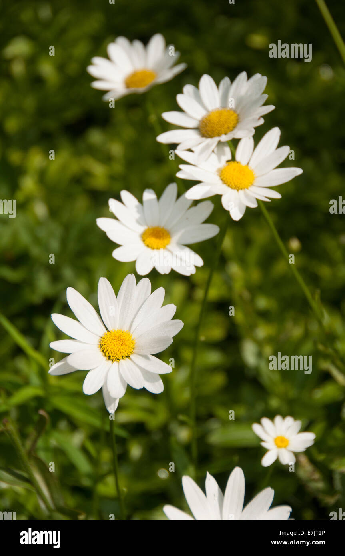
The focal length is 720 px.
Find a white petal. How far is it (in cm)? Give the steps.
Position in the image: (126, 302)
Edge pixels: (124, 329), (129, 274)
Span in pixels = √((129 − 124)² + (329 − 274)²) = 55 px
Actual span ≈ 2.1 cm
Depth = focal length × actual span / span in pixels = 720 × 2.1 / 55 = 27.5 cm
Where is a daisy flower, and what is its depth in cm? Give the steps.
Position in the image: (116, 339)
Edge pixels: (51, 374), (163, 295)
Span in pixels = √((163 − 51)² + (374 − 295)²) = 137 px
Actual span ≈ 5.1 cm
Depth = focal length × actual span / span in pixels = 720 × 5.1 / 137 = 26.8 cm
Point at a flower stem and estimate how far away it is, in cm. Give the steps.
Position in the image: (196, 342)
Edge pixels: (194, 469), (228, 216)
Span in pixels = √((228 − 194)² + (469 − 216)²) = 255 px
Actual span ≈ 11.0 cm
Depth = focal length × actual span / span in pixels = 720 × 11.0 / 255 = 31.1 cm
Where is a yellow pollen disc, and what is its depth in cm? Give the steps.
Position in the image: (218, 123)
Edge pixels: (200, 131), (236, 115)
Span in pixels = √((236 − 200)² + (131 − 115)²) = 39 px
Actual span ≈ 1.6 cm
Depth = focal length × actual span / span in pixels = 720 × 1.6 / 39 = 29.5 cm
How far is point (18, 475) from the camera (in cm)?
30.3
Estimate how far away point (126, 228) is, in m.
0.302
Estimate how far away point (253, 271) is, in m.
0.428
